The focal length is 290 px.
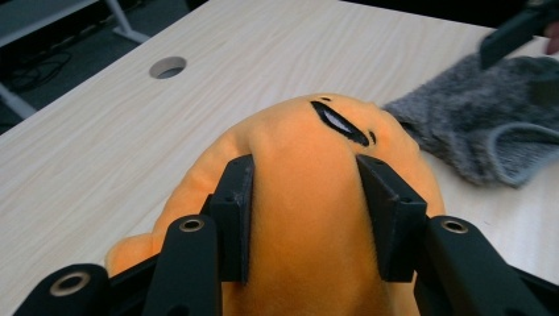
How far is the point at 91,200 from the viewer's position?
255mm

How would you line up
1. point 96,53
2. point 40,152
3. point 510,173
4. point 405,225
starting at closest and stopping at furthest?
point 405,225 → point 510,173 → point 40,152 → point 96,53

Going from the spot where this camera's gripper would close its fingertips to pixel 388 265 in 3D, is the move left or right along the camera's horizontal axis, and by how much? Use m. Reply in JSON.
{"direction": "right", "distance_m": 0.020}

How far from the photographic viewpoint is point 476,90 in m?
0.234

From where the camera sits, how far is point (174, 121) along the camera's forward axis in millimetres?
307

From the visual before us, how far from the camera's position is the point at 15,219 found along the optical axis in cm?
25.2

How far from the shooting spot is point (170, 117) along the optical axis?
312 mm

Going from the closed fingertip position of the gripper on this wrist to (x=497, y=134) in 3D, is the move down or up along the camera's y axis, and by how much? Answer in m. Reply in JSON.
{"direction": "up", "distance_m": 0.025}

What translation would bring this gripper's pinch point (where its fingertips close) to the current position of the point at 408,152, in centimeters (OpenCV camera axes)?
(4.8, -1.0, 1.6)

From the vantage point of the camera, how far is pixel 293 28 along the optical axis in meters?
0.399

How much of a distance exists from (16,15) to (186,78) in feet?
5.871

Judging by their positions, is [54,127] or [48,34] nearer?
[54,127]

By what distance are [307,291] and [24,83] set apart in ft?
7.336

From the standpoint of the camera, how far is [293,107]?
0.396 ft

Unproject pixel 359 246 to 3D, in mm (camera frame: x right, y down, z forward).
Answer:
(23, 26, 84)

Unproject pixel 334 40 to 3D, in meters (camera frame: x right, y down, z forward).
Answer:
(0.071, -0.153, 0.370)

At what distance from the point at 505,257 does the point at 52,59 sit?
7.752 ft

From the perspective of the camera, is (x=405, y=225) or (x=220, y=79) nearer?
(x=405, y=225)

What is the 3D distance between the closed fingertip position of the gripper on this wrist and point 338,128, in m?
0.024

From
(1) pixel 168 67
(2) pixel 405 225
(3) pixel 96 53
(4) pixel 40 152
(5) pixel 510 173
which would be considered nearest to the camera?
(2) pixel 405 225

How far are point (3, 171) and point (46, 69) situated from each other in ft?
6.304

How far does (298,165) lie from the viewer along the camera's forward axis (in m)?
0.093

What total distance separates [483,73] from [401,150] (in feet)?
0.630

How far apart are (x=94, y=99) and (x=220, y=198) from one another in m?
0.356

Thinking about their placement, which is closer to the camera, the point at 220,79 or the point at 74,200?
the point at 74,200

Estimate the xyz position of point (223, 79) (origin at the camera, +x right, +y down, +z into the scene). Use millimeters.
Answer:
(-67, -95, 344)

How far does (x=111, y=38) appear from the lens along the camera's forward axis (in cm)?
187.6
